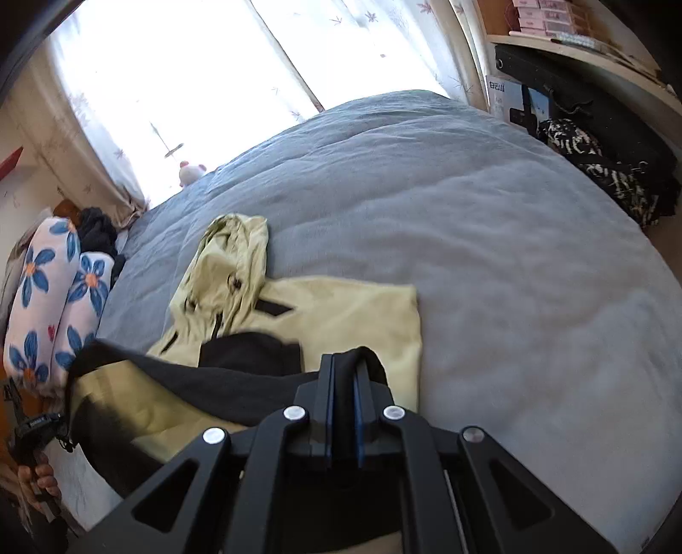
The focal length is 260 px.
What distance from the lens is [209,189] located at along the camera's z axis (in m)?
0.806

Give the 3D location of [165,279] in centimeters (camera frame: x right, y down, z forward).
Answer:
(-46.2, -3.5, 57.1)

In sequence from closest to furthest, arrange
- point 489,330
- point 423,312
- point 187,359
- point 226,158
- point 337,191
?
point 489,330
point 423,312
point 187,359
point 337,191
point 226,158

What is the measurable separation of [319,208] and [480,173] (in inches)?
12.46

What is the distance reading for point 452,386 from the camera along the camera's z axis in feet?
0.784

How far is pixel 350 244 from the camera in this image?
399 millimetres

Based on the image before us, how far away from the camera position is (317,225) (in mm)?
457

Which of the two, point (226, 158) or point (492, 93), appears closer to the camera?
point (492, 93)

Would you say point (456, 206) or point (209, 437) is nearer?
point (209, 437)

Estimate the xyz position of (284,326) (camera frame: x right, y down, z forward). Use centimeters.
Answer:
(-7.8, 4.5, 34.6)

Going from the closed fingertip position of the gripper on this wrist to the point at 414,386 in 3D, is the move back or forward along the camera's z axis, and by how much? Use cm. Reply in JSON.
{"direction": "forward", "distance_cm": 11.3}

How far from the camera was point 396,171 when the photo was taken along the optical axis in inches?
18.48

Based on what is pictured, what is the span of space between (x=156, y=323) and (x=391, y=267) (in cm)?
52.6

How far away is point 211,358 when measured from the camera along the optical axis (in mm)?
353

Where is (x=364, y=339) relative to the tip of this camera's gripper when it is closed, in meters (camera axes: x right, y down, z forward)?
(0.025, 0.017, 0.170)

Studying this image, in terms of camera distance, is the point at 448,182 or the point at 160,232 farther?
the point at 160,232

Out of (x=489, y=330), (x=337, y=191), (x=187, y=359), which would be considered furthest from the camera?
(x=337, y=191)

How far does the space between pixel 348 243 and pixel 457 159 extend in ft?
0.956

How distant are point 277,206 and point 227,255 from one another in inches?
6.55

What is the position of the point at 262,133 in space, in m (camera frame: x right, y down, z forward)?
(-0.355, -0.713, 0.969)

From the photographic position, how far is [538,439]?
168 millimetres

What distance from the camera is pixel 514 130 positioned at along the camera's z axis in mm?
433

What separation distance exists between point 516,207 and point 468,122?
35.1 cm

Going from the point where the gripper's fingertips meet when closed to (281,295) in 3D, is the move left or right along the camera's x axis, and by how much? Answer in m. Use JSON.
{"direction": "left", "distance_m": 0.090}

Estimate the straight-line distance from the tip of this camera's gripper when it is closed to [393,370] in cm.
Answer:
15.1

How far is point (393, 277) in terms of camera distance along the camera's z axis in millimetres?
340

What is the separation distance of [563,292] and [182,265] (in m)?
0.758
